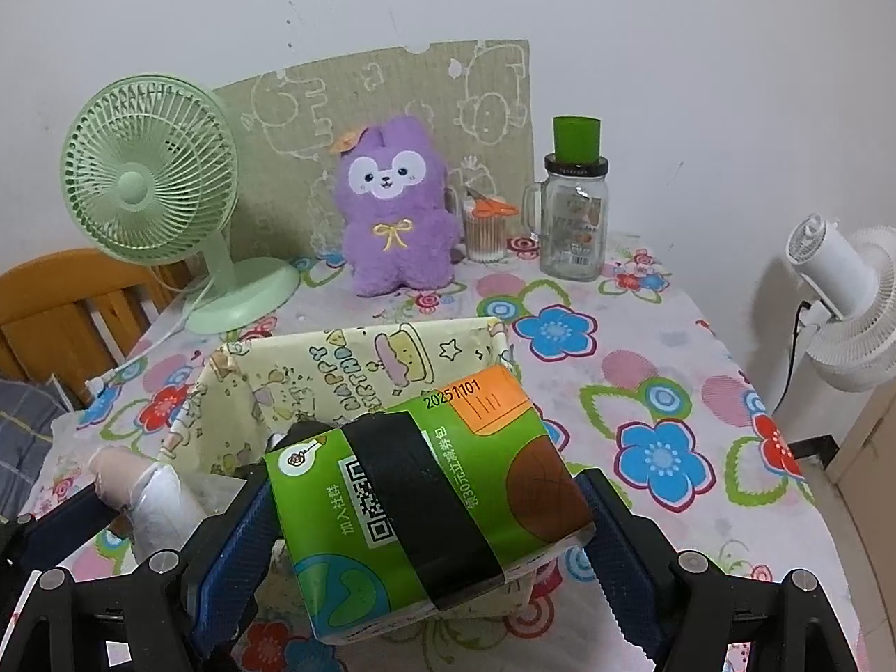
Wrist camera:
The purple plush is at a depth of 46 cm.
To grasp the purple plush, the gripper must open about 12 cm.
